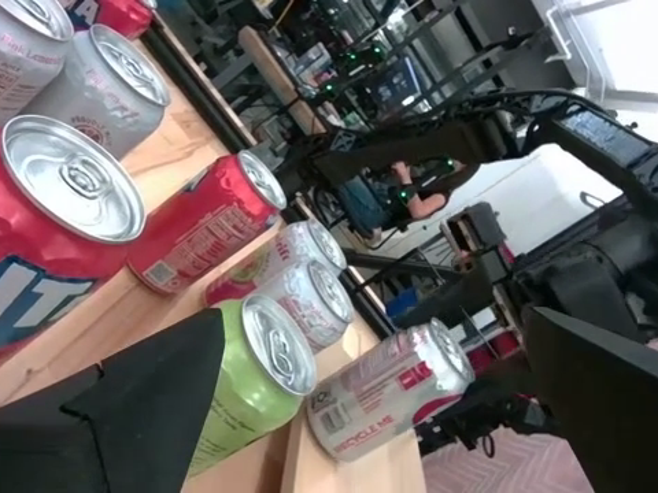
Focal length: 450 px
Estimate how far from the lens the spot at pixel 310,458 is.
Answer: Maybe 12.1 inches.
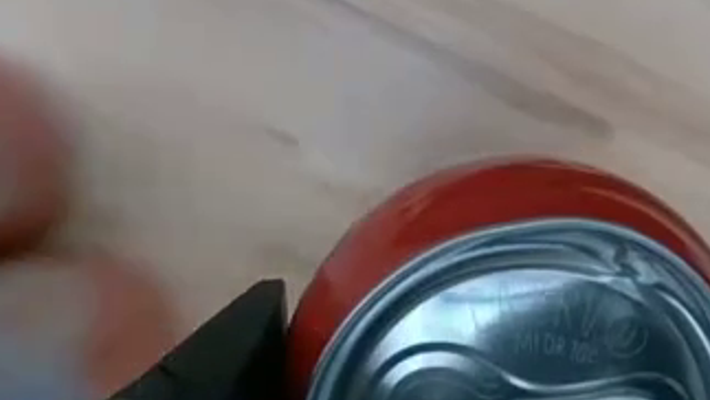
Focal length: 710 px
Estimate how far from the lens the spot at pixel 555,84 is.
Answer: Maybe 8.1 inches.
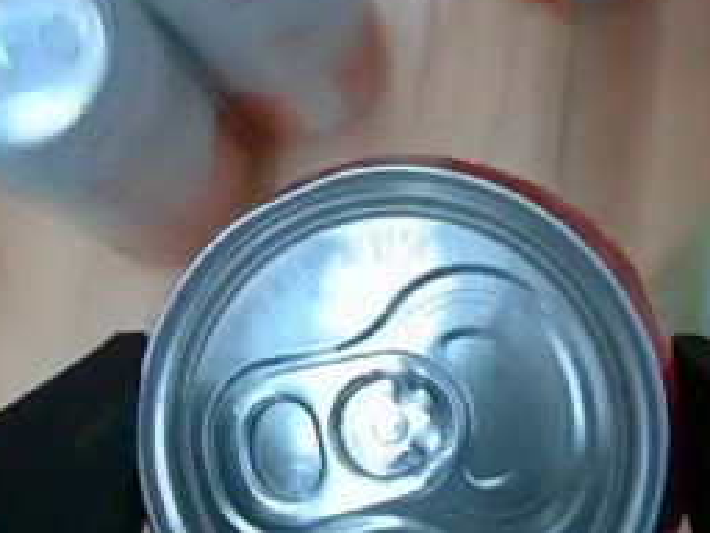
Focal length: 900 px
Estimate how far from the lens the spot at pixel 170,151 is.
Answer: Maybe 11.1 inches.
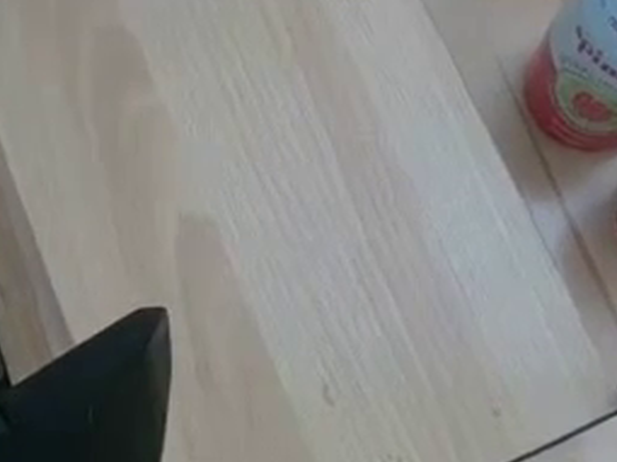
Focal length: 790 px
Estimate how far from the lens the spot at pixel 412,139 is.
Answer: Maybe 13.3 inches.
